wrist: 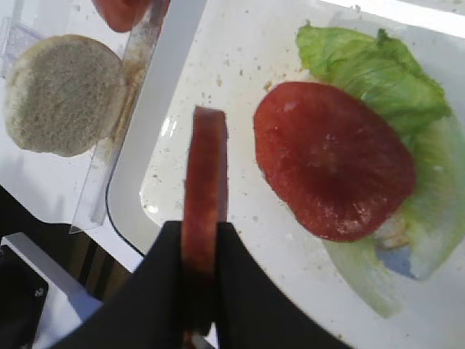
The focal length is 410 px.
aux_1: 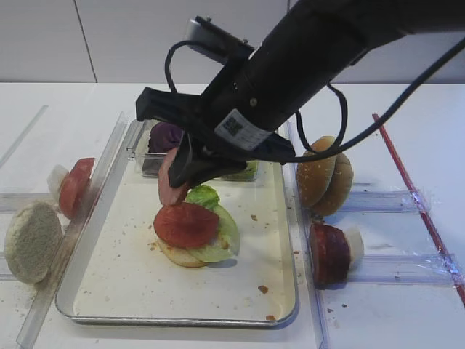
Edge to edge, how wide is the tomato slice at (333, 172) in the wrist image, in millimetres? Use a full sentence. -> The tomato slice at (333, 172) in the wrist image measures 79 mm across.
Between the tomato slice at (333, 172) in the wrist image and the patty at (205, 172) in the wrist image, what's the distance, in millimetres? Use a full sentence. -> The distance separating the tomato slice at (333, 172) in the wrist image and the patty at (205, 172) in the wrist image is roughly 104 mm.
